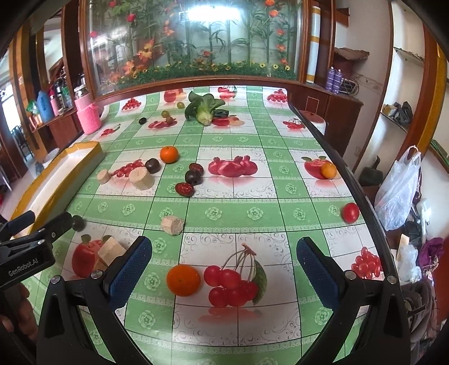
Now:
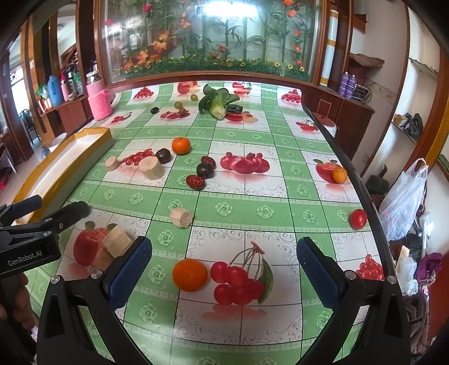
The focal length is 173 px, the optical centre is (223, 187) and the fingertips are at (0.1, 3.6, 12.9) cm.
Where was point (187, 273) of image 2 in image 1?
[180, 278]
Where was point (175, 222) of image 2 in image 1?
[166, 230]
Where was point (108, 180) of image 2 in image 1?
[101, 193]
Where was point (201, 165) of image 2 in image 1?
[189, 172]
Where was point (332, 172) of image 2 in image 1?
[322, 168]
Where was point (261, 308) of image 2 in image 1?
[257, 308]
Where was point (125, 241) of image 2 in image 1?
[119, 251]
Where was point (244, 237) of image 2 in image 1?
[234, 239]
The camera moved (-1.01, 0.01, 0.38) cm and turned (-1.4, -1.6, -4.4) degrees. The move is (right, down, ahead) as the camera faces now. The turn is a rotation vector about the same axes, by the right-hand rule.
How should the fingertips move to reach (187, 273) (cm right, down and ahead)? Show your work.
Same point in image 1: (180, 278)
Lens distortion: too large to triangulate
Depth ≈ 14.5 cm
Right of the camera ≈ -3.3 cm
Down from the camera ≈ 8.1 cm
Offset = (right, down, depth) - fingertips = (-3.3, 8.1, 14.5) - (0.1, 3.6, 12.9) = (-3.4, 4.5, 1.6) cm
Would the fingertips close on that exact spot? no
